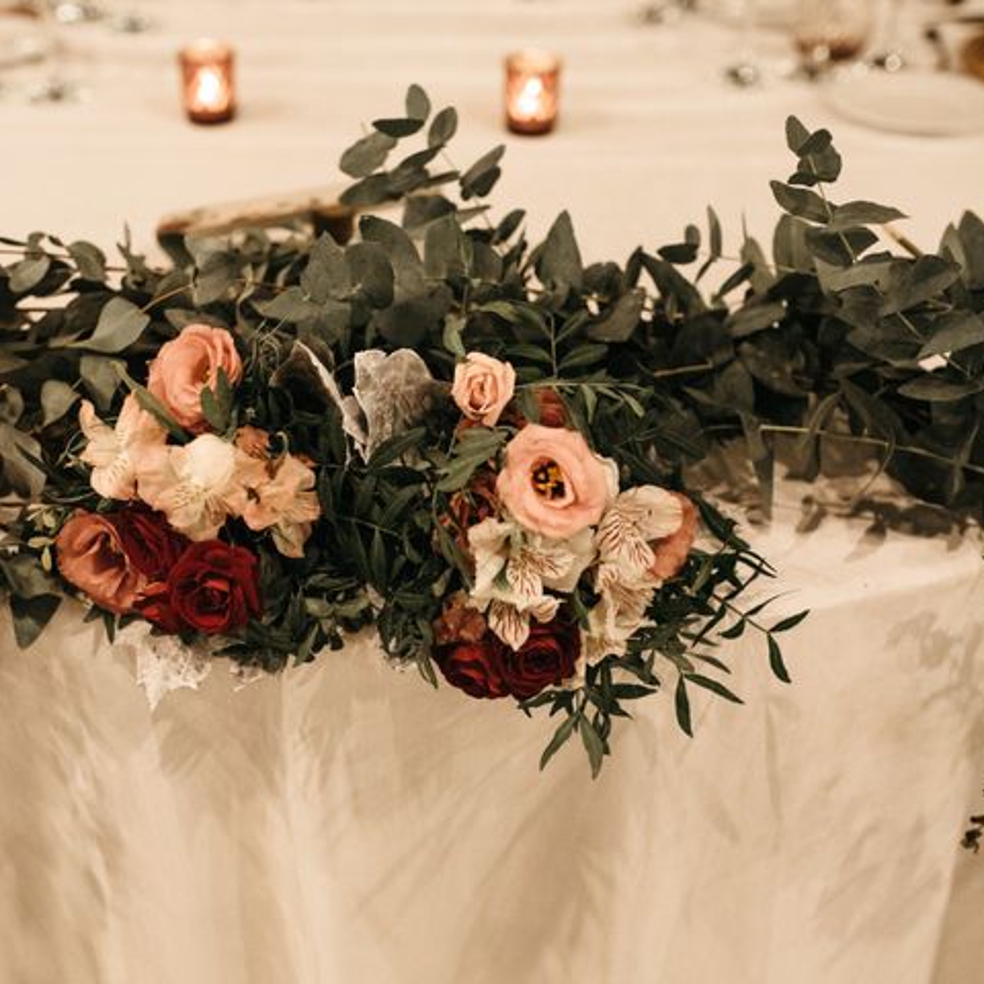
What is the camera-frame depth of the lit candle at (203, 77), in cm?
136.8
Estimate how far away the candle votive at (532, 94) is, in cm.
133.6
